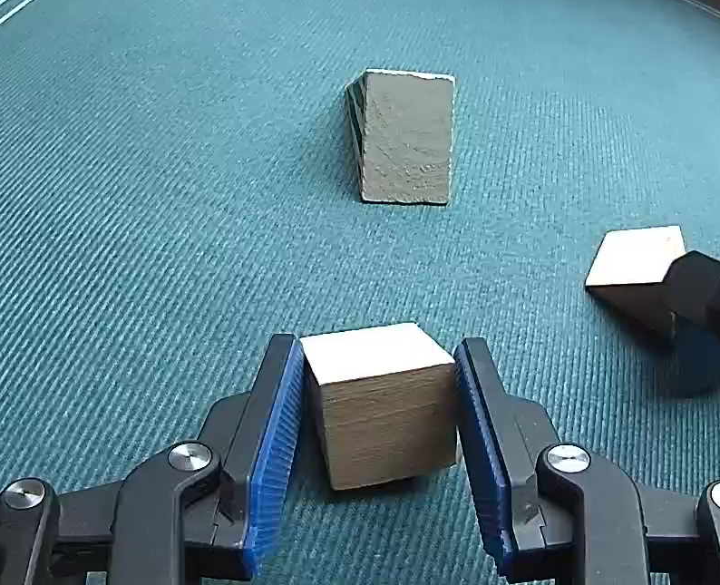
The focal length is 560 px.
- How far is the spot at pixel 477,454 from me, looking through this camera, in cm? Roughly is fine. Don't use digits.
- nine centimetres
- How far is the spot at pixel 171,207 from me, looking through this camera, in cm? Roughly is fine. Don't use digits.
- sixteen centimetres
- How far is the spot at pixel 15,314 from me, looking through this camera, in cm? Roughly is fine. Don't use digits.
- thirteen centimetres
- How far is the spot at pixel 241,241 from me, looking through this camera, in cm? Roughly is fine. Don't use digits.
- sixteen centimetres
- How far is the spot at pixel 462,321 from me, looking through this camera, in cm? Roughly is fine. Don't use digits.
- sixteen centimetres
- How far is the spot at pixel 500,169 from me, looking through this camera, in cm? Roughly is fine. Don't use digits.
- twenty centimetres
